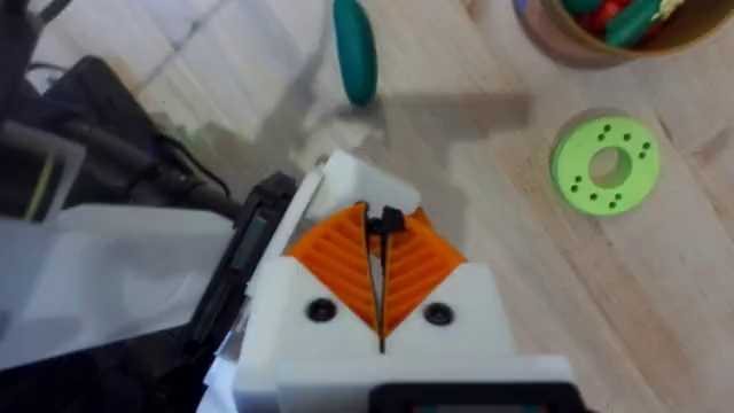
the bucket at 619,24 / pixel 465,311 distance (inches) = 10.3
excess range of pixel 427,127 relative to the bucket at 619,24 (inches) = 3.7
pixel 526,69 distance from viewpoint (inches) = 14.6
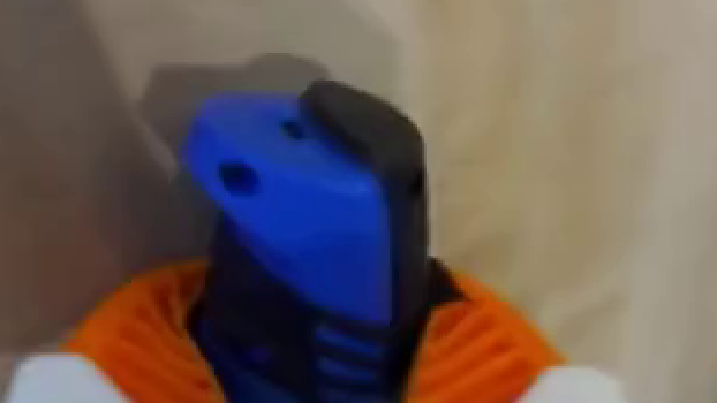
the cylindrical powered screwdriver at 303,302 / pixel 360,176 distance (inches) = 1.1
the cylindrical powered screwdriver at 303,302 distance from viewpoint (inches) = 6.4
